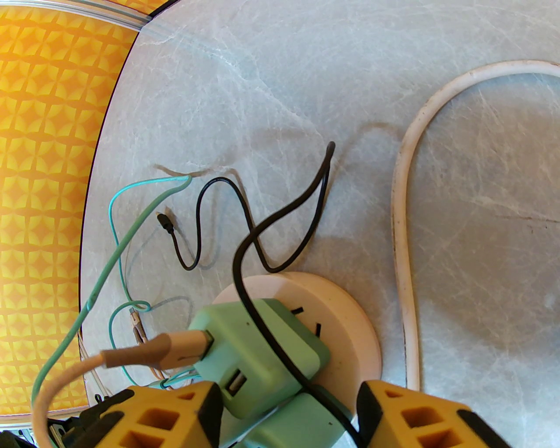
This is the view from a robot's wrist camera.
If you walked around to the far side and faced the camera, would the green plug @ (257, 345) be on your right or left relative to the round socket @ (345, 315)?
=> Right
If a sideways scanning beam hits the round socket @ (345, 315) after the green plug @ (257, 345), is it travelling toward the right or left?
=> Right
